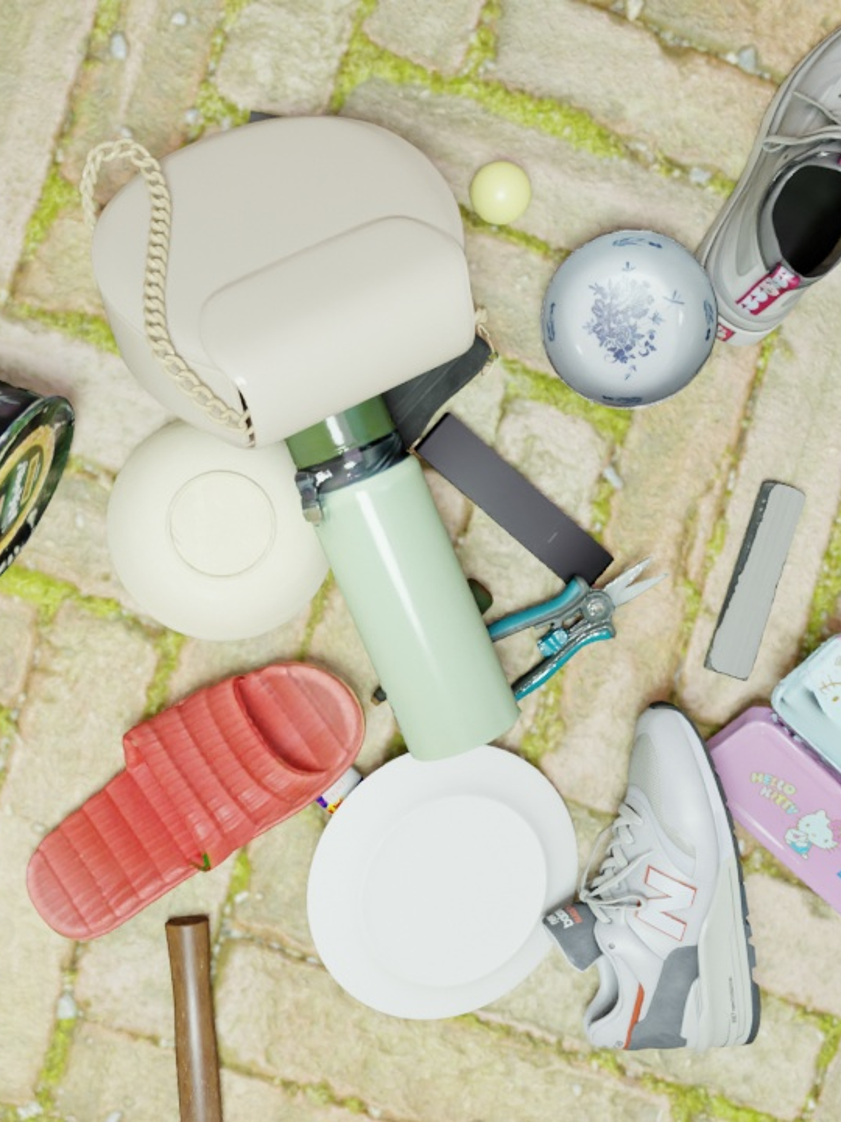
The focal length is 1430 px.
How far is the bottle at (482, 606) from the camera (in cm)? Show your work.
Edge pixels: (483, 583), (380, 704)
Actual size across the view ≈ 10.5 cm
Size in the image = √((483 − 380)² + (704 − 583)²) = 159 px
Distance from the camera = focal length × actual size / size in the image = 1430 × 10.5 / 159 = 94.4 cm
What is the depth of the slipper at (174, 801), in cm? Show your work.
Edge pixels: (28, 893), (346, 683)
Actual size across the view ≈ 23.9 cm
Size in the image = √((346 − 28)² + (893 − 683)²) = 381 px
Distance from the camera = focal length × actual size / size in the image = 1430 × 23.9 / 381 = 89.7 cm
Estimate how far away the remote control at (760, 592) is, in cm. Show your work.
Edge pixels: (787, 483), (725, 675)
Actual size across the view ≈ 13.7 cm
Size in the image = √((787 − 725)² + (675 − 483)²) = 202 px
Distance from the camera = focal length × actual size / size in the image = 1430 × 13.7 / 202 = 97.0 cm
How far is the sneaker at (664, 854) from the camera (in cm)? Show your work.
Edge pixels: (650, 708), (699, 1051)
Actual size across the view ≈ 22.6 cm
Size in the image = √((699 − 650)² + (1051 − 708)²) = 346 px
Distance from the camera = focal length × actual size / size in the image = 1430 × 22.6 / 346 = 93.4 cm
